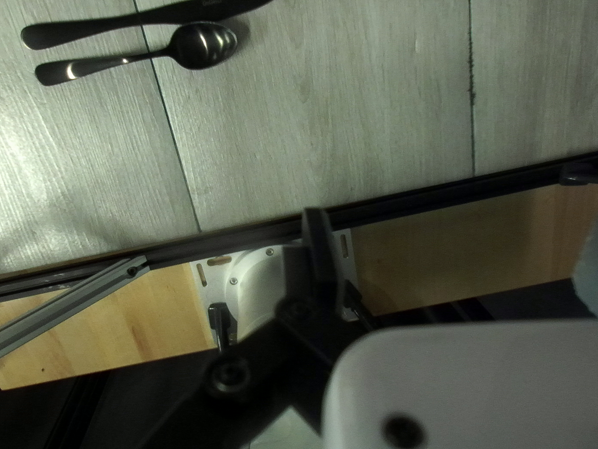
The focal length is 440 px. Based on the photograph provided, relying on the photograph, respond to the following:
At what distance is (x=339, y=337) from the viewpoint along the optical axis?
0.099 meters

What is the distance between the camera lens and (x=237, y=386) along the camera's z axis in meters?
0.093

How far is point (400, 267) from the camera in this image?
1.747ft

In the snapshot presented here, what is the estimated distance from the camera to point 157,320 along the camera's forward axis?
20.99 inches

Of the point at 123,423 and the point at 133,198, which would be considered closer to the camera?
the point at 133,198

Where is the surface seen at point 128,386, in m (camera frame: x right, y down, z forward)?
(-0.341, 0.325, 0.870)

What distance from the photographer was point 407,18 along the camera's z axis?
0.423m

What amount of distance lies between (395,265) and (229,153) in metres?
0.234

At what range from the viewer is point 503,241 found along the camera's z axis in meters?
0.530

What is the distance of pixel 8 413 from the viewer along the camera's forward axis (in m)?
0.805

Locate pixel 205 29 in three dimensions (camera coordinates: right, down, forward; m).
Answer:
(-0.084, -0.175, 0.392)

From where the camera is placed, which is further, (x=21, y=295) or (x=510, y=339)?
(x=21, y=295)

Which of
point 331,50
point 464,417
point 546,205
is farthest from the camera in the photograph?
point 546,205

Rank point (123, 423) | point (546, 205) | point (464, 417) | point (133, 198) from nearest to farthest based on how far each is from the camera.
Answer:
point (464, 417), point (133, 198), point (546, 205), point (123, 423)

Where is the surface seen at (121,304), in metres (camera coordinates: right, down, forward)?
(-0.212, 0.095, 0.520)

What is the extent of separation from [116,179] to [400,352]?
1.441 feet

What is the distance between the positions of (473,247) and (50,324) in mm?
458

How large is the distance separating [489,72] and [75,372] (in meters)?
0.593

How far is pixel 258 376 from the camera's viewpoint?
96 millimetres

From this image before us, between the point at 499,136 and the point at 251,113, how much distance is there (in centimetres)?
26.0

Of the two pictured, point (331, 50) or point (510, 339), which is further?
point (331, 50)

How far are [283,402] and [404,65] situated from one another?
40.1cm

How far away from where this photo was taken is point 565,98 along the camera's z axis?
1.539 feet
